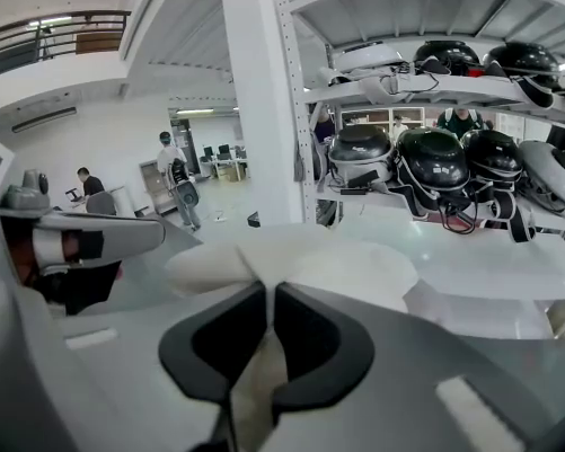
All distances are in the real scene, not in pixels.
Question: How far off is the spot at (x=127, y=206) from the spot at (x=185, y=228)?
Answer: 3.9 feet

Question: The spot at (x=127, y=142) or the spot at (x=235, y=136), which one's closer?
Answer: the spot at (x=127, y=142)

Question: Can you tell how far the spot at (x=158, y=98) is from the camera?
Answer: 8.3 feet

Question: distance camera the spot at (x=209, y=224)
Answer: 9.1 feet

